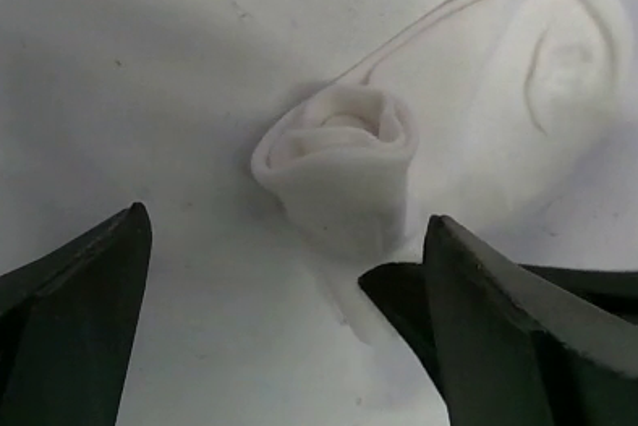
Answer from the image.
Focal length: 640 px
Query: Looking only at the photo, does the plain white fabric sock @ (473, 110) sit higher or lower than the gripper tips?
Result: Higher
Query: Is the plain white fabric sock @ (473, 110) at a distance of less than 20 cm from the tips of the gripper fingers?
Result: Yes
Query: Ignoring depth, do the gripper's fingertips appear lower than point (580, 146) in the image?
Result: Yes
